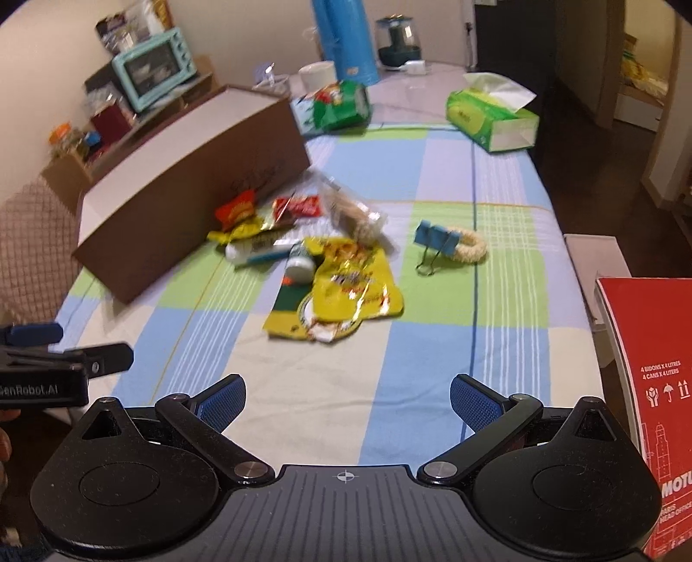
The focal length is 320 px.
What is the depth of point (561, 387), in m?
0.218
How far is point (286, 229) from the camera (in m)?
0.360
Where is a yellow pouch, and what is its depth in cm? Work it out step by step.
Position in the image: (354, 285)
Edges: (313, 282), (390, 271)
Size in the image = √((390 - 313)² + (282 - 271)²) = 78 px
True size ≈ 7.5 cm
Depth = focal length · true size / size in the image = 320 · 7.5 / 78 = 30.8 cm
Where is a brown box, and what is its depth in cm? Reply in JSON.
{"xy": [147, 213], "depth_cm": 32.8}
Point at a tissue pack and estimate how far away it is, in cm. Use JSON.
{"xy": [496, 127], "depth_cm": 37.6}
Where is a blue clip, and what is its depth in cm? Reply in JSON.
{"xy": [436, 237], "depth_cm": 29.0}
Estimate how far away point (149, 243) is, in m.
0.353
